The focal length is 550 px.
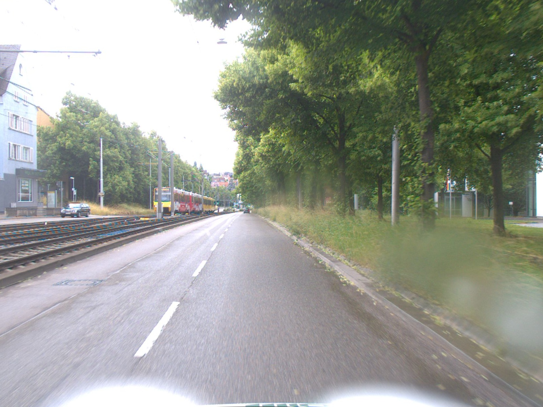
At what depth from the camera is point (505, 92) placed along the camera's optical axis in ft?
63.6

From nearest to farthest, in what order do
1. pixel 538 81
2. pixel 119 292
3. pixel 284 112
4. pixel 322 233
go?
pixel 119 292 → pixel 538 81 → pixel 322 233 → pixel 284 112

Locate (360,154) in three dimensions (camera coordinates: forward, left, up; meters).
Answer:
(31.05, -5.02, 2.62)

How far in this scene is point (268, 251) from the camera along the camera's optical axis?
17133 millimetres

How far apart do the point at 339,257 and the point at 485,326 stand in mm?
8639

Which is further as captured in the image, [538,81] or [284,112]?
[284,112]

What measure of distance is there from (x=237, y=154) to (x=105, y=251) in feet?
154

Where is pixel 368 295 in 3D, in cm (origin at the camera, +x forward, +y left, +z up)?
(923, -162, -147)

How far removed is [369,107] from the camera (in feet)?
66.7

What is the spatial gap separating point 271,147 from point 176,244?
22059 mm

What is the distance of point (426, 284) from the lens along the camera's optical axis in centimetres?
745

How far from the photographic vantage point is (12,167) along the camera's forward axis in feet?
188

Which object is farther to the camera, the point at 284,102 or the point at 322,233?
the point at 284,102

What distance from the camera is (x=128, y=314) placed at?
744 cm

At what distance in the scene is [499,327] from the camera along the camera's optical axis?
18.2ft

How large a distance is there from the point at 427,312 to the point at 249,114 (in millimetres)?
15920

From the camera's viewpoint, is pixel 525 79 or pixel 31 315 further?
pixel 525 79

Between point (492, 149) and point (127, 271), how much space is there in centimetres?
1643

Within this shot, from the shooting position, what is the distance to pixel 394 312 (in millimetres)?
7904

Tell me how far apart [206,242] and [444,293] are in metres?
13.8

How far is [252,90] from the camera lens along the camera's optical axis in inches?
772

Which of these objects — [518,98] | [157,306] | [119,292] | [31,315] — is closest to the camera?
[31,315]

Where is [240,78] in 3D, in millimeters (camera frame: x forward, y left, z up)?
(19508, 1100, 4237)
